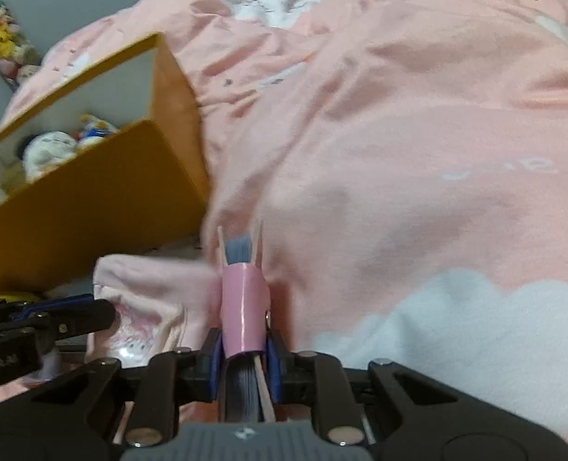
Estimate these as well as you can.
What's the range from the camera to the pink notebook at [243, 314]? Report lengths in m. Answer in JSON.
Answer:
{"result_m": 0.132}
Estimate the distance that separates the pink blanket at [413, 185] and the pink notebook at [243, 314]. Report lengths in m. Answer in JSON.
Answer:
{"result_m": 0.087}
what depth is the pink blanket at [413, 185] at
Report lengths in m. Answer in JSON.
Answer:
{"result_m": 0.137}
Is point [494, 86] nearer to the camera than point [168, 50], or the other way round? Answer in JSON.
Answer:
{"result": "point [494, 86]"}
is point [162, 390] behind point [422, 19] depth-wise
Answer in JSON.
Answer:
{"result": false}
Give me the range from the camera to point [462, 344]. Report lengths in m. Answer in JSON.
Answer:
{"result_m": 0.088}
Tell me the distance from the camera to point [290, 134]. Report lengths in m. Answer in JSON.
Answer:
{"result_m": 0.232}
please estimate depth for point [453, 208]
Report lengths in m. Answer in JSON.
Answer:
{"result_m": 0.117}
